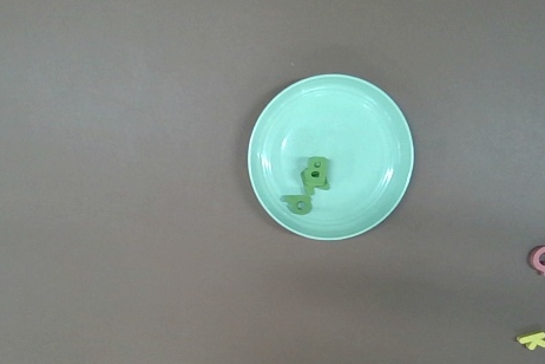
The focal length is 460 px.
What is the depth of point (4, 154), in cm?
60.0
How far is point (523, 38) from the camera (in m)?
0.548
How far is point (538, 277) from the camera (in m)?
0.592
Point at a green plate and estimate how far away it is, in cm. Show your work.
Location: (340, 119)
Opposite edges: (248, 157), (413, 157)
Apparent size = 413 − 248 = 165 px
Physical size ≈ 20.0 cm
Distance = focal length × physical size ÷ apparent size = 460 × 20.0 ÷ 165 = 55.8 cm
